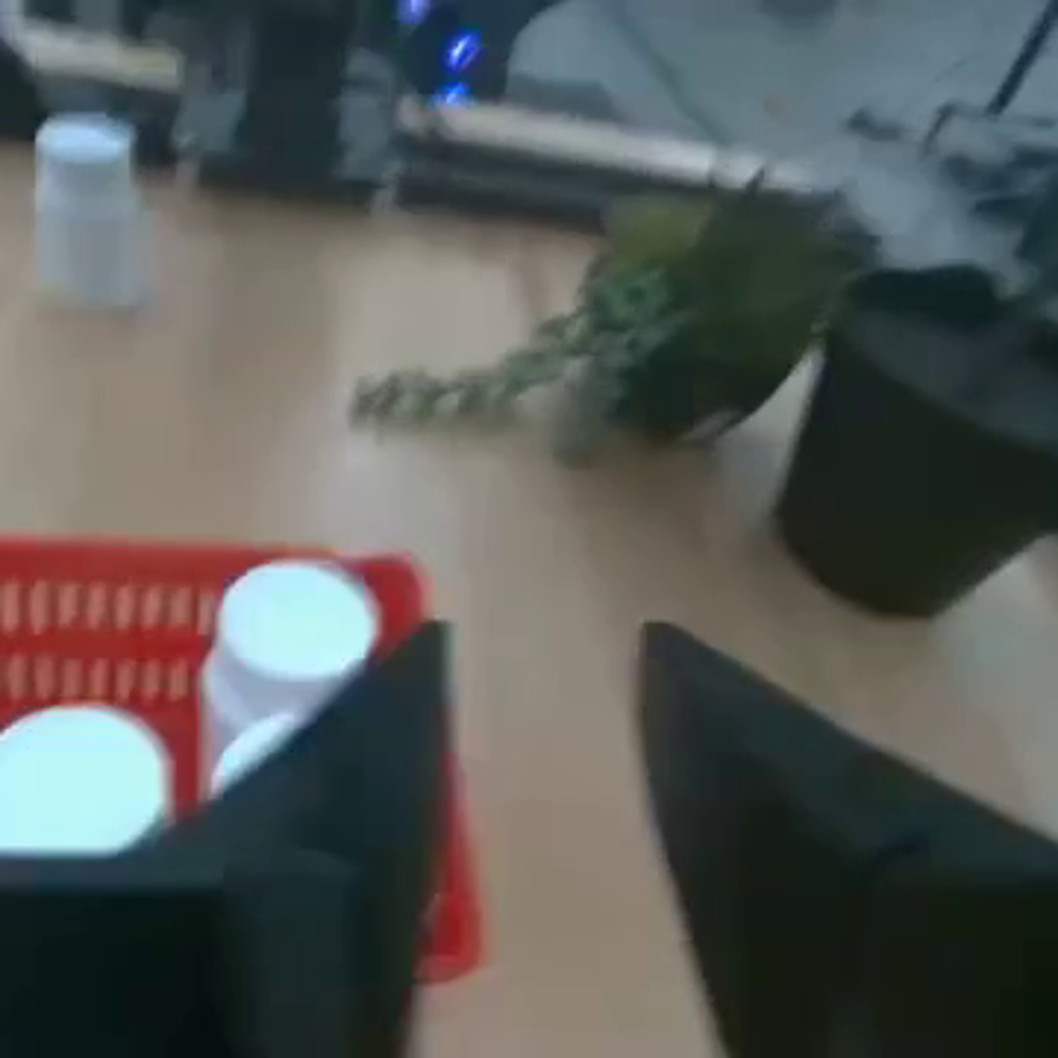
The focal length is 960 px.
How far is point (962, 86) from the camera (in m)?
4.26
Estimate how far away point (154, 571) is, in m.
0.25
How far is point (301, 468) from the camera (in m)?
0.37
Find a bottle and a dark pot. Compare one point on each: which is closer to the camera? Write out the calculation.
Bottle: at (89, 210), depth ≈ 38.5 cm
Dark pot: at (965, 442), depth ≈ 30.7 cm
Depths: 30.7 < 38.5
Closer to the camera: dark pot
